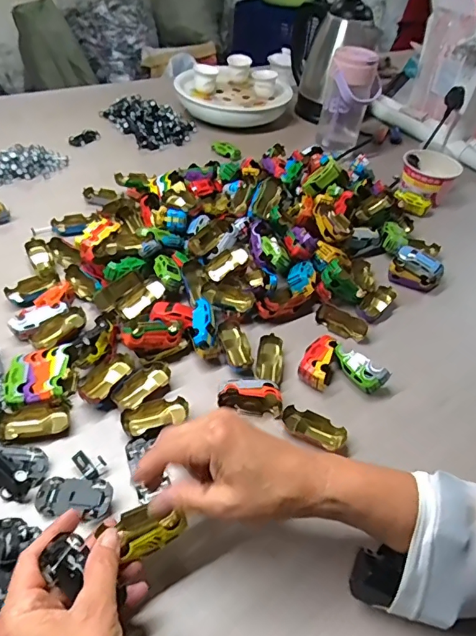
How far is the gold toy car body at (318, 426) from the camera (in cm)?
45.4
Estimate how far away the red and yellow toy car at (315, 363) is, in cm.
50.9
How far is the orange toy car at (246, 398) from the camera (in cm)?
46.7
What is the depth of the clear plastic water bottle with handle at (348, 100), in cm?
85.5
